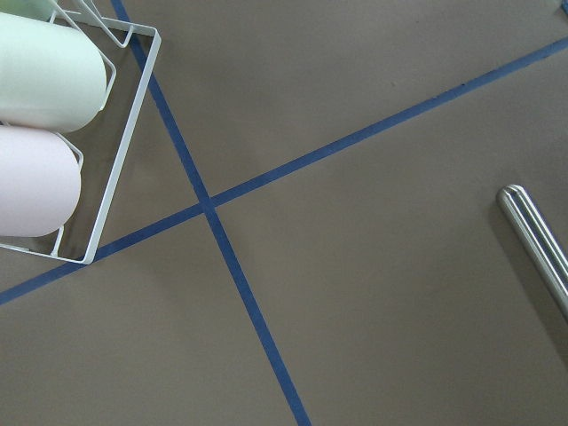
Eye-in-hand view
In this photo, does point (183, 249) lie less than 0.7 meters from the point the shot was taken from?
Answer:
Yes.
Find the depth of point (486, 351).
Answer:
Approximately 0.341 meters.
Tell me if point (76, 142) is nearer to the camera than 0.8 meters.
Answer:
Yes.
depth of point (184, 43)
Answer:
Approximately 0.400 meters.
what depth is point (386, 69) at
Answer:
Approximately 0.394 meters.
